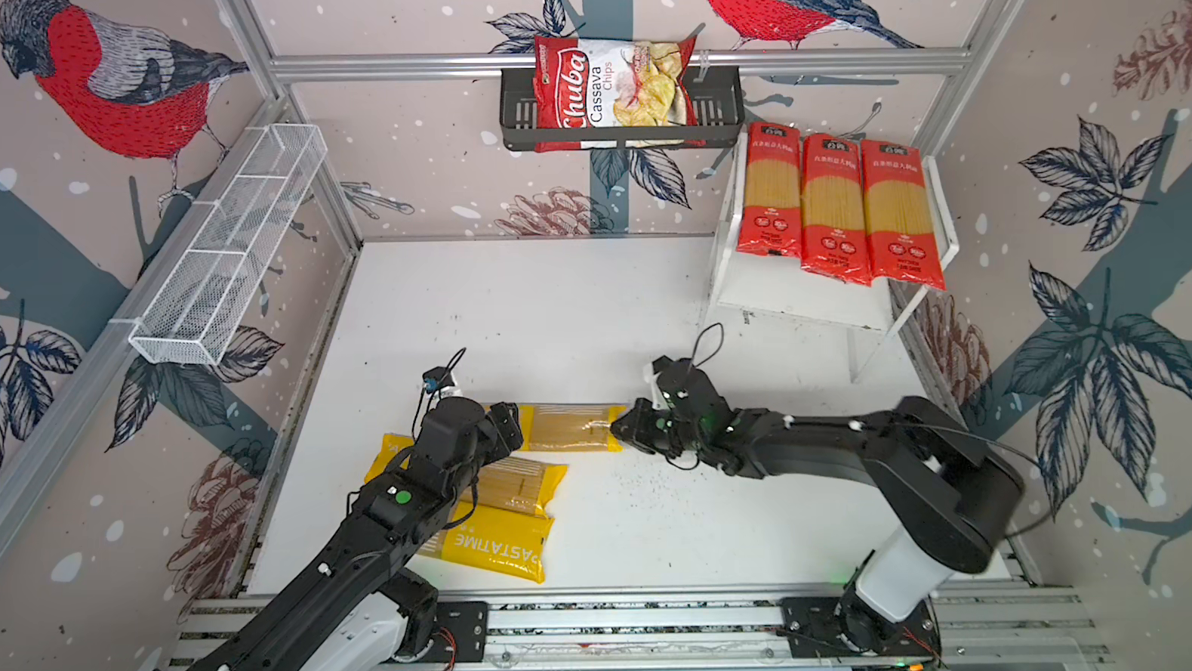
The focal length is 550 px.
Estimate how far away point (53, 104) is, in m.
0.593
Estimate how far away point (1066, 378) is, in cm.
77.6
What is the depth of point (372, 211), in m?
1.227
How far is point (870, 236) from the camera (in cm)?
75.1
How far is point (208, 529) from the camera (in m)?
0.808
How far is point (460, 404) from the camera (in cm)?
65.2
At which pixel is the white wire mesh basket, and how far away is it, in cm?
(186, 320), 70.7 cm
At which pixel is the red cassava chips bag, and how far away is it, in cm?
(577, 81), 88.5 cm
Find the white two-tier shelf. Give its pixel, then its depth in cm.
(872, 313), 90.1 cm
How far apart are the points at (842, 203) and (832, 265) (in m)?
0.120
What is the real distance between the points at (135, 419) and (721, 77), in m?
0.990
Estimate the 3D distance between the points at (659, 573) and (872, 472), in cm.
43.3
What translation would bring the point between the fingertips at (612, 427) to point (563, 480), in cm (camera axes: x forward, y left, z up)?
-1.7, 7.9, -8.1
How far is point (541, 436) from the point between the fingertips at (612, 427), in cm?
11.9
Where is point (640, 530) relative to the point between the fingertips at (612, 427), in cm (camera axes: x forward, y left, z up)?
-5.3, -4.0, -14.3
